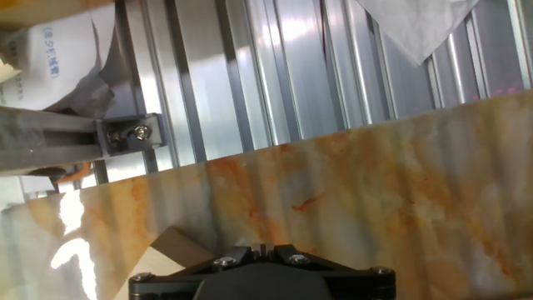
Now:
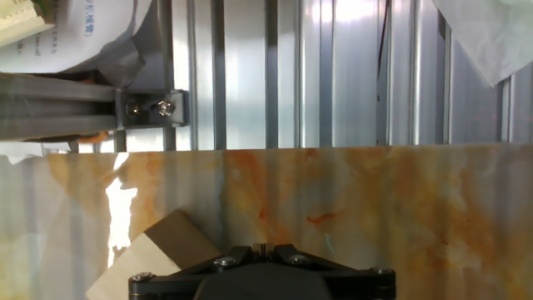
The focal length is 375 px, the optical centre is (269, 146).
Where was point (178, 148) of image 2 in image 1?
[160, 169]
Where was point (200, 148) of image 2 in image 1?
[181, 164]
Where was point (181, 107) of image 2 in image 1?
[157, 129]
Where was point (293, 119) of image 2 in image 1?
[263, 121]
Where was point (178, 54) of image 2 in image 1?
[145, 81]
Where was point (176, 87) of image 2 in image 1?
[149, 112]
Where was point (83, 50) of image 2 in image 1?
[52, 91]
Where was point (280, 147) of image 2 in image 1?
[256, 148]
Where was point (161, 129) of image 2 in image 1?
[140, 154]
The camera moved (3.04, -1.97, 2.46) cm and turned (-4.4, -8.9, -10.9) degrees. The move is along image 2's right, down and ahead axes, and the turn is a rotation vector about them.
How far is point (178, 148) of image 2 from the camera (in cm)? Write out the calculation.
In image 1: (160, 169)
Lens distortion: small
Corrected for the turn = (160, 169) rotated by (4.4, 8.9, 10.9) degrees = (221, 125)
Parallax in x = 221 − 178 = 43 px
Pixels from centre = 221 − 269 = -48 px
Depth = (focal length × move right − pixels from centre × move ahead) / parallax = (375 × 3.04 − (-48) × 2.46) / 43 = (1140 − (-118.08)) / 43 = 1258.08 / 43 = 29.3 cm
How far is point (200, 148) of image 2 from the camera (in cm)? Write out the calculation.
In image 1: (181, 164)
Lens distortion: small
Corrected for the turn = (181, 164) rotated by (4.4, 8.9, 10.9) degrees = (241, 124)
Parallax in x = 241 − 200 = 41 px
Pixels from centre = 241 − 269 = -28 px
Depth = (focal length × move right − pixels from centre × move ahead) / parallax = (375 × 3.04 − (-28) × 2.46) / 41 = (1140 − (-68.88)) / 41 = 1208.88 / 41 = 29.5 cm
